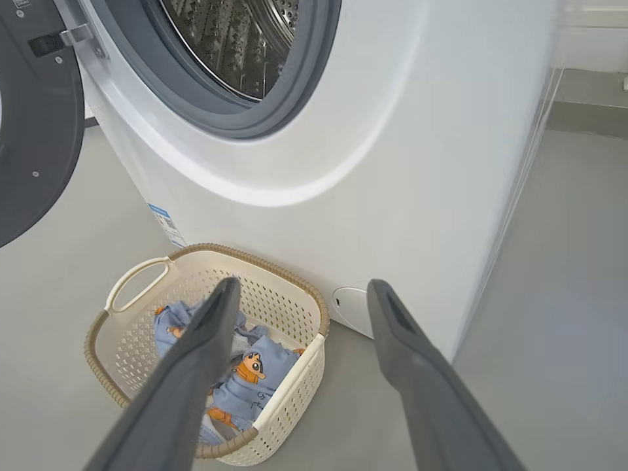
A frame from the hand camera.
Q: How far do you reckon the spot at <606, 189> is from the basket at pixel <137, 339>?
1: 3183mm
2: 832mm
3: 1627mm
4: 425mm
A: 2
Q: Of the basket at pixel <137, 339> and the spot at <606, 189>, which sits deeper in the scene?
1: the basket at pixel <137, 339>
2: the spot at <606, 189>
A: 2
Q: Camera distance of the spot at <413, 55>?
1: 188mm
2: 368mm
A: 1
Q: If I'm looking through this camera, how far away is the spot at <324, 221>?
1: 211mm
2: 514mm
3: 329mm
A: 3
